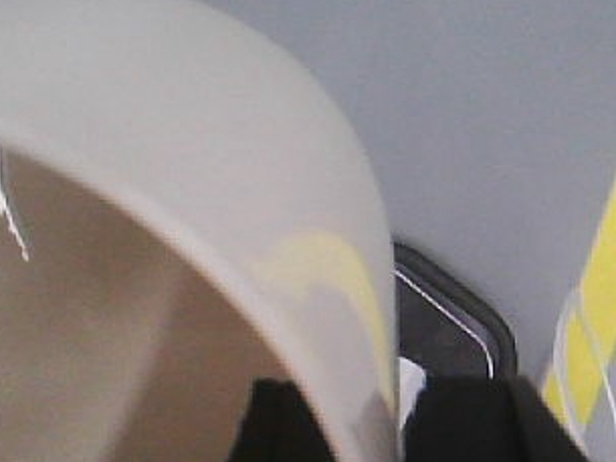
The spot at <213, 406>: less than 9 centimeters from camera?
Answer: No
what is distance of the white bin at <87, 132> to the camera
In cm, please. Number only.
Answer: 9.4
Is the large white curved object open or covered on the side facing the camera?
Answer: Open
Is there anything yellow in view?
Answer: Yes, there is.
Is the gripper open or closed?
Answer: I can't tell for sure, because the dark parts at the bottom edge are blurry and partly hidden.
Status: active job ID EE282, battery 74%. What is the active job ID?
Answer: EE282
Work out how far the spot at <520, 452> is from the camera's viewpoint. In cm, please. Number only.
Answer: 9.6
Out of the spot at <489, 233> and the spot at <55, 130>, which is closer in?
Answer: spot at <55, 130>
